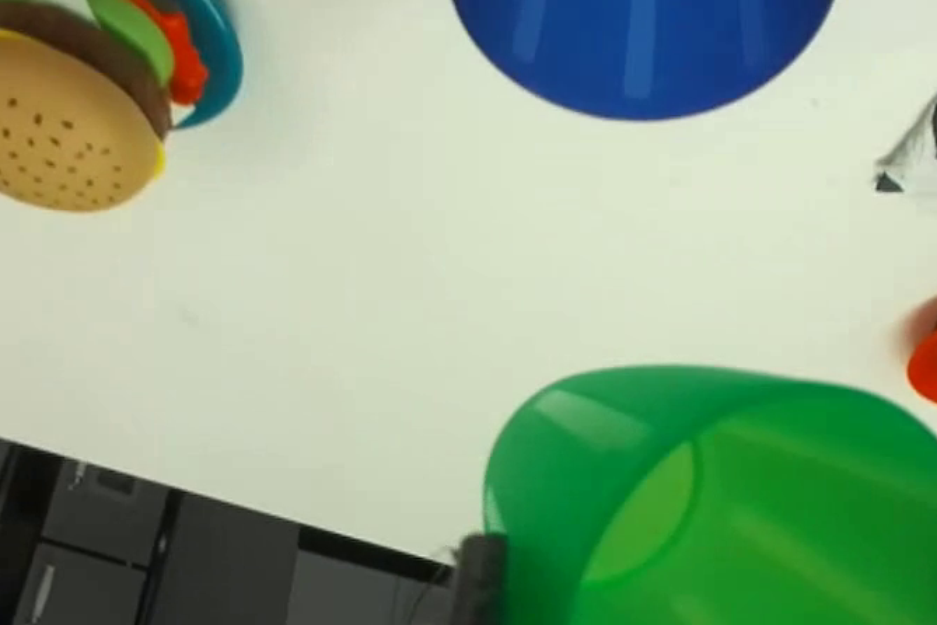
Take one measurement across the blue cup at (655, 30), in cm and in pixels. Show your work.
Real size ≈ 7.6 cm
Endpoints: (468, 30), (815, 30)
Size in the image = 815 - 468 = 347 px
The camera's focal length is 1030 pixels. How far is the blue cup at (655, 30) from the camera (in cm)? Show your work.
Depth = focal length · real size / size in the image = 1030 · 7.6 / 347 = 22.6 cm
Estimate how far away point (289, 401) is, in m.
0.604
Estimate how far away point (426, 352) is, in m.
0.535
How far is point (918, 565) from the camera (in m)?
0.169
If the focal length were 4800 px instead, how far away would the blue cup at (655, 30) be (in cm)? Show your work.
Depth = focal length · real size / size in the image = 4800 · 7.6 / 347 = 105.1 cm
